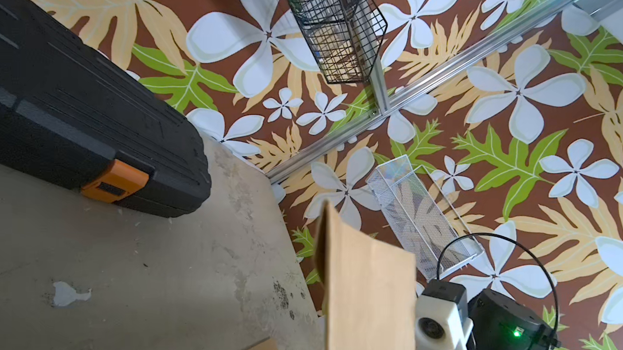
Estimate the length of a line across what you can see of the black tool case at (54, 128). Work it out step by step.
Real size ≈ 13.8 cm
Endpoints: (27, 172), (102, 55)
Size in pixels = sqrt((102 - 27)^2 + (172 - 55)^2) = 139 px
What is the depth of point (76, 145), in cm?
24.9
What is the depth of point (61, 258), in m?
0.254
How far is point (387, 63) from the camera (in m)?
0.703
